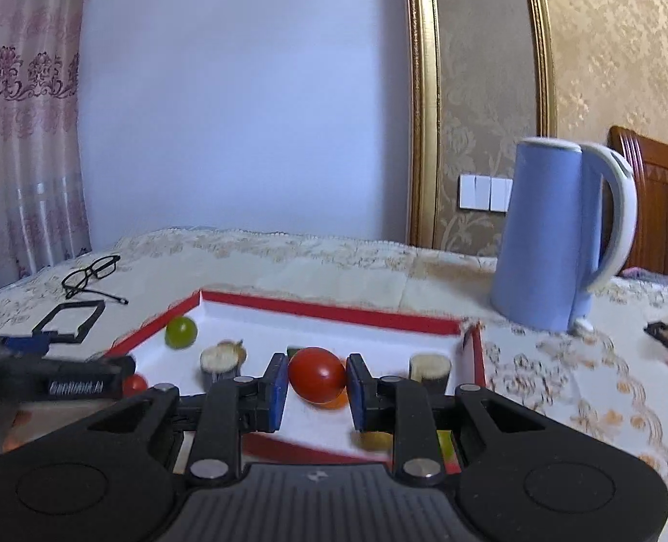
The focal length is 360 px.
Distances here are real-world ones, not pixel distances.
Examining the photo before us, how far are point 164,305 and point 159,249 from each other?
31.3cm

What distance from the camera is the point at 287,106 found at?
38.98 inches

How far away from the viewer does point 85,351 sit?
1.112 ft

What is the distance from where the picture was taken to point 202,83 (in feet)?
3.255

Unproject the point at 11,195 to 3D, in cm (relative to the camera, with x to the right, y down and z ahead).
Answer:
(-111.6, -27.4, 86.3)

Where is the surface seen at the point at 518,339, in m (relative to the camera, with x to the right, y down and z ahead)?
(0.215, 0.079, 0.378)

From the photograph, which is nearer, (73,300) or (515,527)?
(515,527)

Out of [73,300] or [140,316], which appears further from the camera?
[73,300]

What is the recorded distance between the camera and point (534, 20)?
2.332 feet

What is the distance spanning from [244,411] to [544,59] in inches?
42.65

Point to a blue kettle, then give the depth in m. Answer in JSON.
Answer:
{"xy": [558, 239], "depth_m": 0.366}

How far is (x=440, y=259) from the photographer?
25.66 inches

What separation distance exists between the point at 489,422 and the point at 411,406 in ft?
0.064

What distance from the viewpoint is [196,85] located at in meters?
0.996

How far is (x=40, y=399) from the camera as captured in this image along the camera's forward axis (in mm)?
146

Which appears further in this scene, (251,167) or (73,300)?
(251,167)

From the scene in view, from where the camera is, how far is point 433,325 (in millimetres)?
358

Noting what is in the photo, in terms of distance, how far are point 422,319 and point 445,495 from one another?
12.57 inches

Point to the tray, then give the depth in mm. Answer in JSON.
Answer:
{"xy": [335, 314], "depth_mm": 384}
